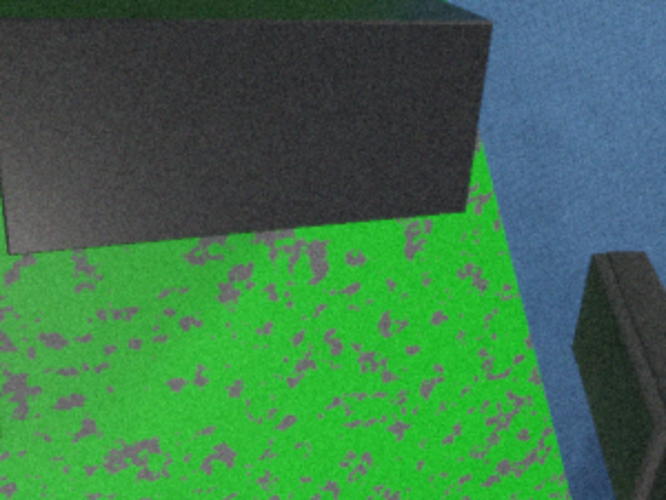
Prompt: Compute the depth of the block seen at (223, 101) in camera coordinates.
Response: 16.1 cm

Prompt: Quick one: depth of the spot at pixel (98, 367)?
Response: 25.4 cm

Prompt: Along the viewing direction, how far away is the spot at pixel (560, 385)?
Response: 158.4 cm

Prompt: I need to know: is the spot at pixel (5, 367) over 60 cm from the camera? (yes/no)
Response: no

